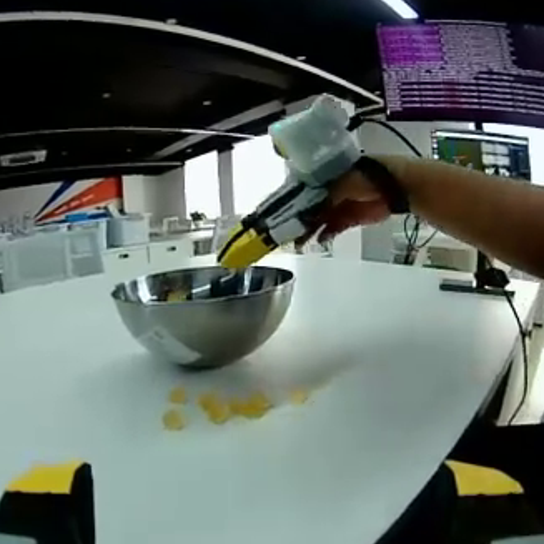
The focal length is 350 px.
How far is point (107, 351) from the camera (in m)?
0.430
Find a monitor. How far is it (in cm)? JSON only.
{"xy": [496, 153], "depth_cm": 85.7}
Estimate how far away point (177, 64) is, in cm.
310.4
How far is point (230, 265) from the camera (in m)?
0.363
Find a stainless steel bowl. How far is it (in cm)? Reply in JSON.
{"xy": [205, 318], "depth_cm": 29.8}
